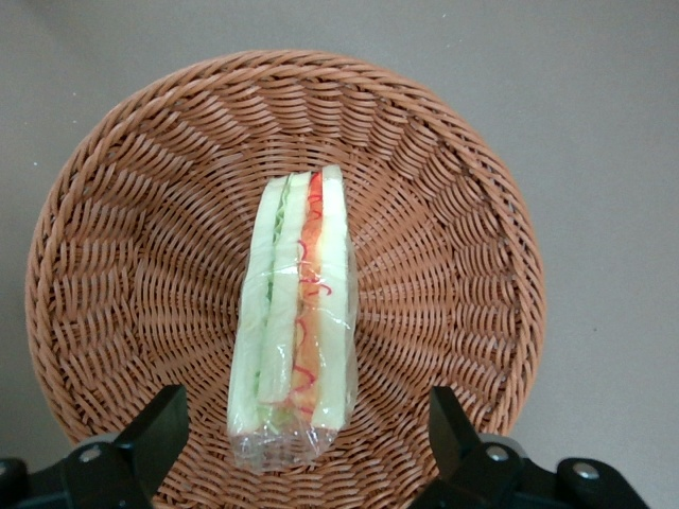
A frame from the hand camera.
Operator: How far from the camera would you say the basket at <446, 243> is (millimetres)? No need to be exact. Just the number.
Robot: 272
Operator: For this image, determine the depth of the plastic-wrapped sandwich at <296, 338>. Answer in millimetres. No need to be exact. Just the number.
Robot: 174
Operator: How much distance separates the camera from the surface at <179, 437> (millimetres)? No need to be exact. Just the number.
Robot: 140
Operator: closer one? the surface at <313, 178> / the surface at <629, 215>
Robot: surface at <313, 178>
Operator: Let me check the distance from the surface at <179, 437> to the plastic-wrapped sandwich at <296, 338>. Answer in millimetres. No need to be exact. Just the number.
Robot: 57
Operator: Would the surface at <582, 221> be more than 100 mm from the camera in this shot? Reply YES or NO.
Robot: YES
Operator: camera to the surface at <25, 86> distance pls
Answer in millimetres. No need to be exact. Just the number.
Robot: 265
